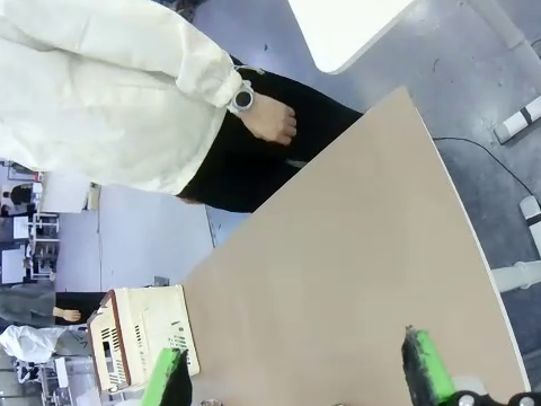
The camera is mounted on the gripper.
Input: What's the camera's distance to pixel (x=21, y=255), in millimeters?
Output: 6528 mm
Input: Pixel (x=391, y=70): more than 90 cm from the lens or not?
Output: Yes
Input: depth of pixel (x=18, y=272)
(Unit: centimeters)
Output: 643.7 cm
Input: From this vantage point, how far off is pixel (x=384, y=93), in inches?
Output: 71.2 in
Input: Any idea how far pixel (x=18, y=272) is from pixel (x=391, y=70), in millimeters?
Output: 7251 mm
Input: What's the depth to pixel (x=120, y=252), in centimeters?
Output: 478.3 cm
